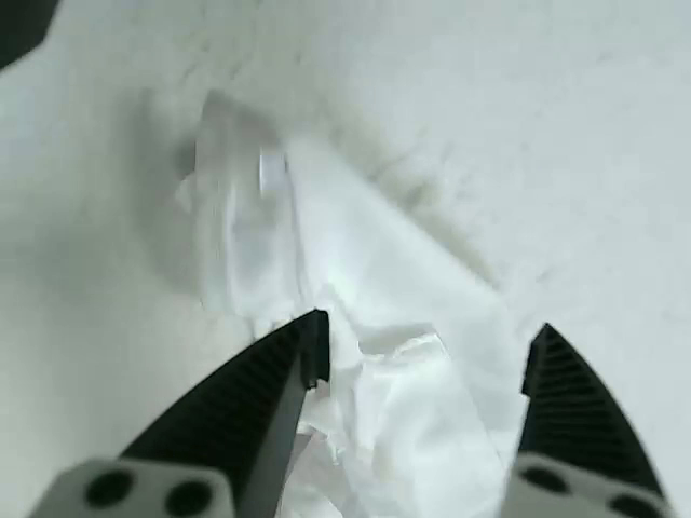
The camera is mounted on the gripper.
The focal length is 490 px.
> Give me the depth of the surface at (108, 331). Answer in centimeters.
24.8
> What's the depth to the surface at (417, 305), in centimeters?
25.9
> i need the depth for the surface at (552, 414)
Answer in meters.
0.093
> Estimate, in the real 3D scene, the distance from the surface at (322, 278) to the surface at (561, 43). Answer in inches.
6.7
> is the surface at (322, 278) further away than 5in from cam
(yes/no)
yes
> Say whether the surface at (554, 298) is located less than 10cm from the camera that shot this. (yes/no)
no
